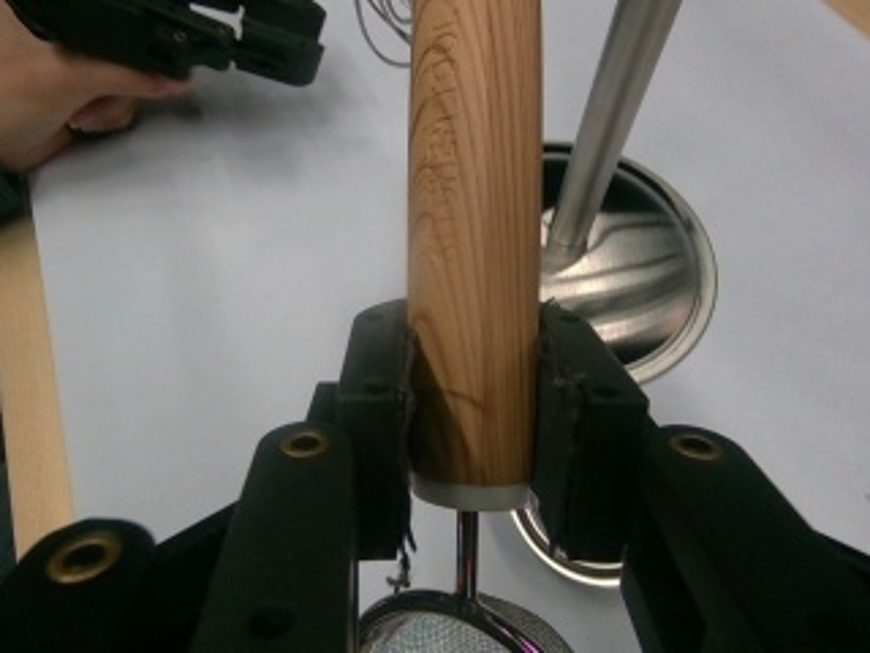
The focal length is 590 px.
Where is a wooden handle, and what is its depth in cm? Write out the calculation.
Position in the image: (474, 159)
Endpoints: (409, 255), (536, 255)
Span in pixels = 536 − 409 = 127 px
True span ≈ 2.1 cm
Depth = focal length × true span ÷ span in pixels = 590 × 2.1 ÷ 127 = 9.8 cm
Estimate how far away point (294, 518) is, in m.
0.06
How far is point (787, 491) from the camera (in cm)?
24.0
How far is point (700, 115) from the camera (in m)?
0.34
